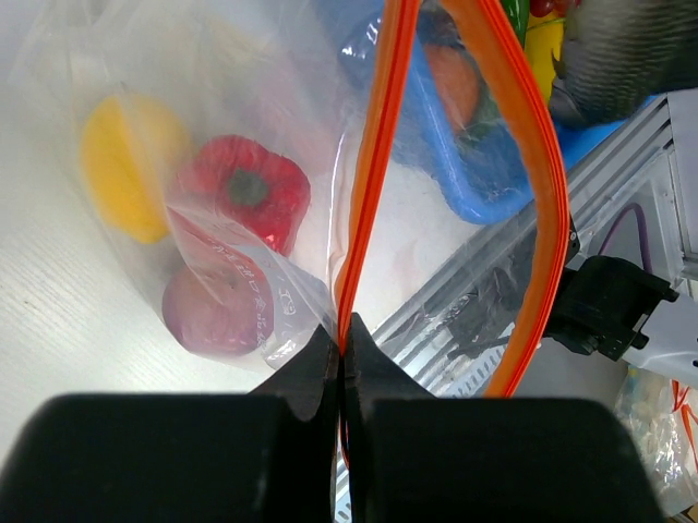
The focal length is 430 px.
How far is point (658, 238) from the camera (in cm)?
60.7
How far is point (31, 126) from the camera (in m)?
0.25
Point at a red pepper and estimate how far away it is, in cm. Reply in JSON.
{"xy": [257, 187], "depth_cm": 29.9}
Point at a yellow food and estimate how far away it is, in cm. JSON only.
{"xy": [134, 144], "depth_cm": 26.9}
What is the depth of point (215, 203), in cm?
28.8
